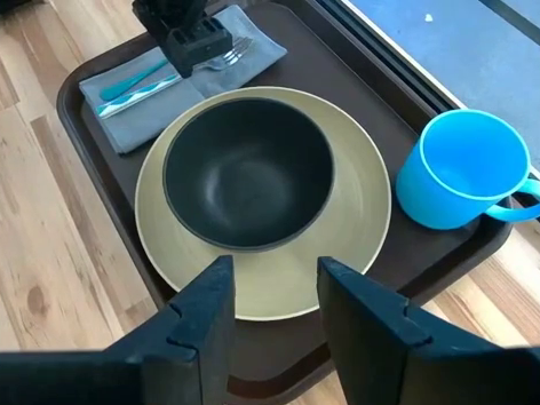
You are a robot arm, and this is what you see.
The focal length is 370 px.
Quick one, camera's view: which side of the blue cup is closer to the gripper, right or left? left
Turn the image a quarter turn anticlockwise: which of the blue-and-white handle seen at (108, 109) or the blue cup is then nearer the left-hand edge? the blue-and-white handle
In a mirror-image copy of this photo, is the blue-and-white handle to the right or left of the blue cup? right
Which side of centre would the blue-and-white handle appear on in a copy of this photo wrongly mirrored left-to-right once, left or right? right
